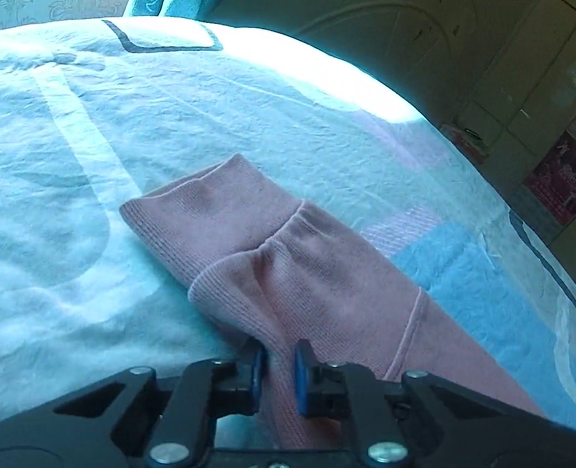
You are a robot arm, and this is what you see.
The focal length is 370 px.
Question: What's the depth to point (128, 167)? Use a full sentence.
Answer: In camera coordinates, point (128, 167) has a depth of 18.0 cm.

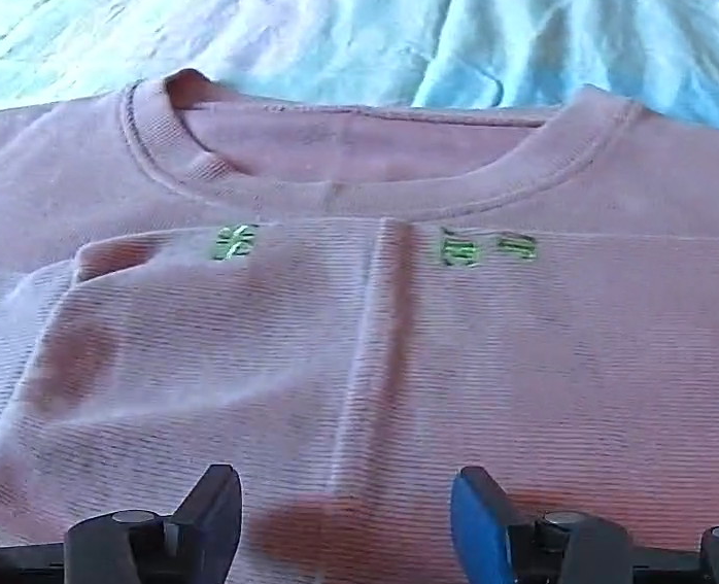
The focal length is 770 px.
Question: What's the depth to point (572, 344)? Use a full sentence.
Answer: In camera coordinates, point (572, 344) has a depth of 20.1 cm.

